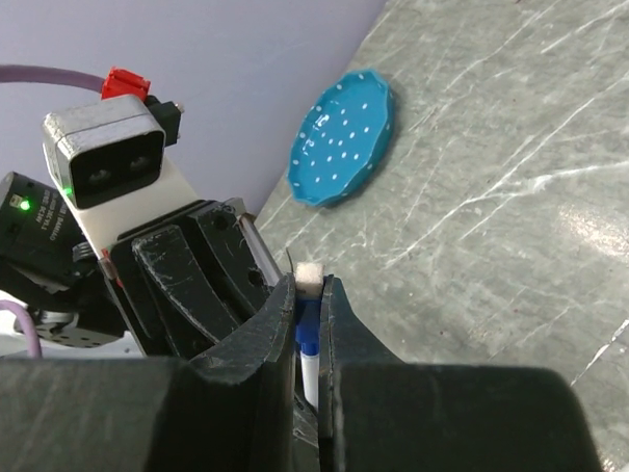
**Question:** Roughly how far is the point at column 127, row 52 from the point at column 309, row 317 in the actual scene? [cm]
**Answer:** Just about 54.8 cm.

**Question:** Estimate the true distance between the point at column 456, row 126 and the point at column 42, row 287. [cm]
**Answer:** The distance is about 37.8 cm.

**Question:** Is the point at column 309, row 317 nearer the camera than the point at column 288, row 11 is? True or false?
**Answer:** true

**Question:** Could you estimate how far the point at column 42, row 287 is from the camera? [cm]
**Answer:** 24.7 cm or so.

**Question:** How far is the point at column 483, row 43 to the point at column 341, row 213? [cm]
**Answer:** They're about 24.5 cm apart.

